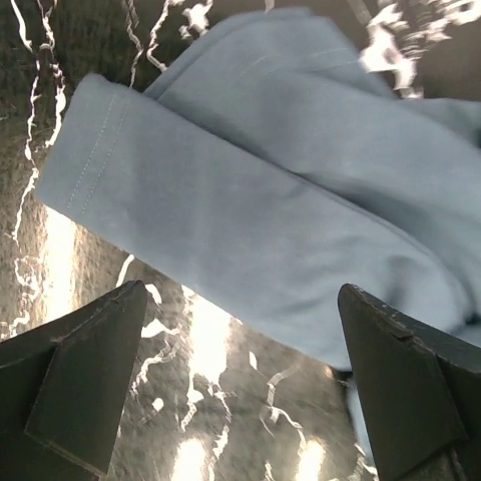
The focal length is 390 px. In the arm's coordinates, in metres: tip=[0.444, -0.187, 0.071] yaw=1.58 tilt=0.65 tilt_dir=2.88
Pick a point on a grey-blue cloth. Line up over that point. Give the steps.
Grey-blue cloth: pixel (269, 175)
Spot straight below the gripper: (225, 262)
Offset right in the picture: about 0.018 m
Offset up in the picture: about 0.043 m
Picture right, in the arm's axes = (cos(yaw), sin(yaw)) = (cos(1.58), sin(1.58)) = (-0.009, 1.000)
Picture up, in the arm's axes = (-sin(yaw), cos(yaw)) = (-1.000, -0.009)
Move = offset right * picture right + offset up * picture up = 0.018 * (-0.009, 1.000) + 0.043 * (-1.000, -0.009) = (-0.043, 0.018) m
Target = tip + move = (0.444, -0.187) + (-0.043, 0.018) = (0.401, -0.169) m
Length of the move = sqrt((-0.043)^2 + 0.018^2) = 0.047 m
Already lined up (within 0.02 m)? 0.047 >= 0.02, so no
